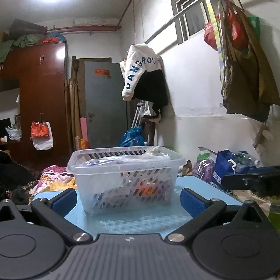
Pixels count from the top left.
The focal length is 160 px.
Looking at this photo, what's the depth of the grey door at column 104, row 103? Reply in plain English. Relative to the camera, the grey door at column 104, row 103 sits at a depth of 9.2 ft.
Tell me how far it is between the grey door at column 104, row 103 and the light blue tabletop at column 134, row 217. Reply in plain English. distance from the grey door at column 104, row 103 to the light blue tabletop at column 134, row 217 is roughly 8.8 ft
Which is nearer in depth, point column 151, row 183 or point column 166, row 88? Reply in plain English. When point column 151, row 183 and point column 166, row 88 are compared by distance to the camera, the closer is point column 151, row 183.
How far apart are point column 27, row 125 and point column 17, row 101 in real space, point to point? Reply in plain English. The segment joining point column 27, row 125 and point column 17, row 101 has a length of 1.6 ft.
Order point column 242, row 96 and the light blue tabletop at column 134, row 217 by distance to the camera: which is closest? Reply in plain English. Measured from the camera, the closer of point column 242, row 96 and the light blue tabletop at column 134, row 217 is the light blue tabletop at column 134, row 217.
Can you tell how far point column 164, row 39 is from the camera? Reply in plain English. Looking through the camera, point column 164, row 39 is about 4.8 ft away.
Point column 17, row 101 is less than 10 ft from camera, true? Yes.
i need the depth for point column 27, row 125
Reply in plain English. The z-distance from the camera to point column 27, row 125 is 6.9 ft.
